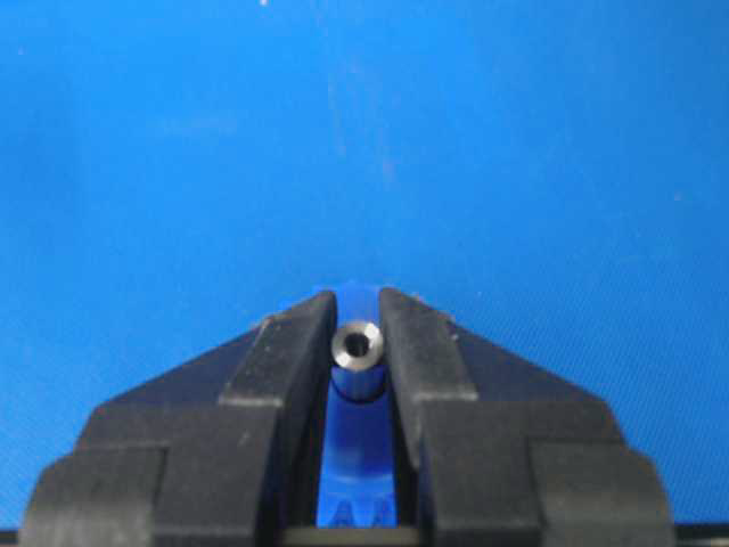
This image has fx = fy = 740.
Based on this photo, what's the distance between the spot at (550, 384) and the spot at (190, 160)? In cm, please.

18.4 centimetres

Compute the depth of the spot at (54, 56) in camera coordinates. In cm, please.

27.2 centimetres

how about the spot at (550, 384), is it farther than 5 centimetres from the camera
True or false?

True

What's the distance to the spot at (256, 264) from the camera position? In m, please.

0.232 metres

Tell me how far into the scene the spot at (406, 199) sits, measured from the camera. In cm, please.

24.5 centimetres

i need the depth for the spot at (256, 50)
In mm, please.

275 millimetres

